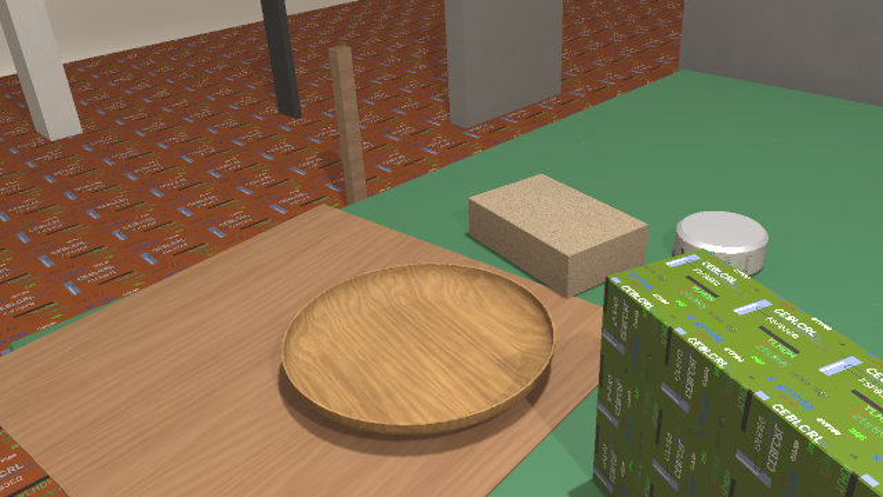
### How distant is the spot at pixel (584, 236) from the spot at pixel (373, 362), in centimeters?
23.4

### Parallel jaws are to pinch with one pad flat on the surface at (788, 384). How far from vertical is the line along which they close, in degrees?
0

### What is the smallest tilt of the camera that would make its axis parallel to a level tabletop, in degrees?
29

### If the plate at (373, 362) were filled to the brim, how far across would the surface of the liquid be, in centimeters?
22.0

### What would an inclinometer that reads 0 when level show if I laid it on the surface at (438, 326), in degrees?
0

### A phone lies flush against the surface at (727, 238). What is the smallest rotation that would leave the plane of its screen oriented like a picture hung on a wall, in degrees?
90

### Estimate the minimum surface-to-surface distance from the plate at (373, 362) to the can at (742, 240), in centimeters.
17.3

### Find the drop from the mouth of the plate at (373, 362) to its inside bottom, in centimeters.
2.5

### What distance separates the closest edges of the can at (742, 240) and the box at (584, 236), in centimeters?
3.3

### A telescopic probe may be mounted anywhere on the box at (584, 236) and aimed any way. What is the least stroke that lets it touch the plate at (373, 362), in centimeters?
4.6

